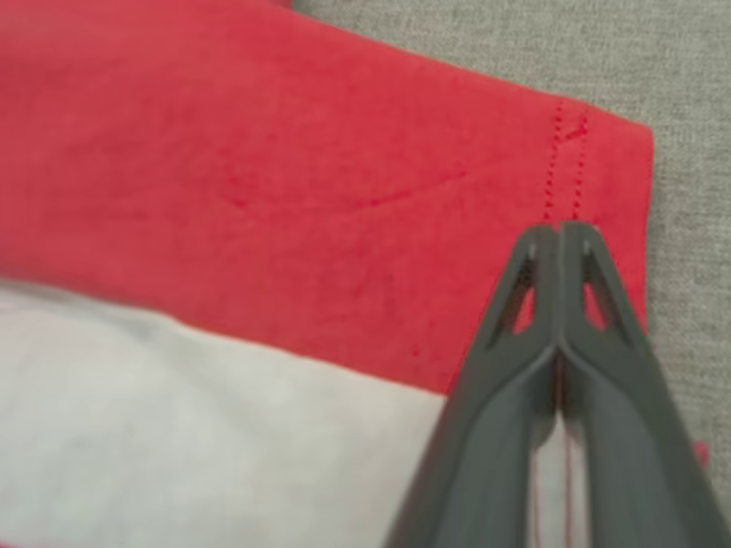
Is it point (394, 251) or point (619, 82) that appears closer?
point (394, 251)

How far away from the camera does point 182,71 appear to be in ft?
0.406

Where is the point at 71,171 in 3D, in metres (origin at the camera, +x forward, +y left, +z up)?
(0.118, 0.045, 0.016)

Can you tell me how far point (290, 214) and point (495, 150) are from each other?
3.6cm

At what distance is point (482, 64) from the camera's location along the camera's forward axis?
0.159 m

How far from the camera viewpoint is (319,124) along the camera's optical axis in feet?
0.398

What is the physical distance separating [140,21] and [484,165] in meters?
0.067

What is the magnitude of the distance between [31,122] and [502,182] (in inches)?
2.98

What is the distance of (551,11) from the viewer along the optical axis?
16.0cm

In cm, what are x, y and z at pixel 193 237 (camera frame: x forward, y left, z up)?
(11.5, 2.6, 0.6)

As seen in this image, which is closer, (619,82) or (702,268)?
(702,268)

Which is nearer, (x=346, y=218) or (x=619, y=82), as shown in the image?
(x=346, y=218)

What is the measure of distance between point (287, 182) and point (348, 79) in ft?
0.076

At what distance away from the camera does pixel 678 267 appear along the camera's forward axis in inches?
4.68

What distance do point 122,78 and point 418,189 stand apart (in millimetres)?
52

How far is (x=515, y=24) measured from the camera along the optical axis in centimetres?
16.2

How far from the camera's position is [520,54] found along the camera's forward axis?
0.156 metres

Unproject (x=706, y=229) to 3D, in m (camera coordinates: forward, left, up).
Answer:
(0.120, -0.064, 0.008)

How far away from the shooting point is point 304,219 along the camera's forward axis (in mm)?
115

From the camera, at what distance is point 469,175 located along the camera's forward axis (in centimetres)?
11.5
